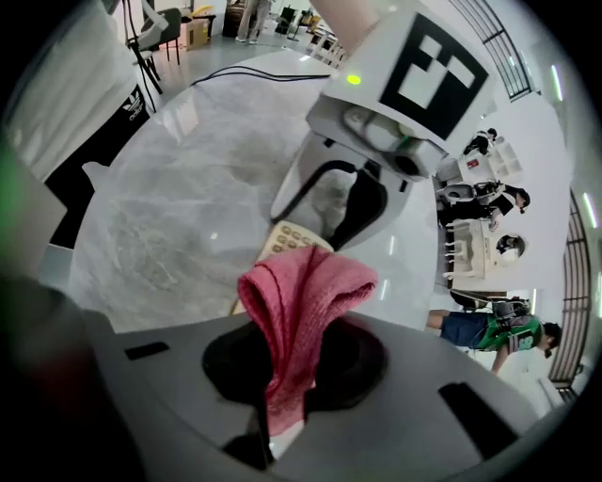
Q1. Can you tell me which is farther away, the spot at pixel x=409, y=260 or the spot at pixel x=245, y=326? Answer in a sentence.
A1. Comparing how far the spot at pixel x=409, y=260 and the spot at pixel x=245, y=326 are from the camera, the farther is the spot at pixel x=409, y=260.

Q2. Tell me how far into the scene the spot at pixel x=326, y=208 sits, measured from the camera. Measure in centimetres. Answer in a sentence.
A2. The spot at pixel x=326, y=208 is at a depth of 18.7 cm.

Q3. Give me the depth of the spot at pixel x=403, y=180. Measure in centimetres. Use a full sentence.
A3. The distance between the camera and the spot at pixel x=403, y=180 comes out to 10.5 cm.

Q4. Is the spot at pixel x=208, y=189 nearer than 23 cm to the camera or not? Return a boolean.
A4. True

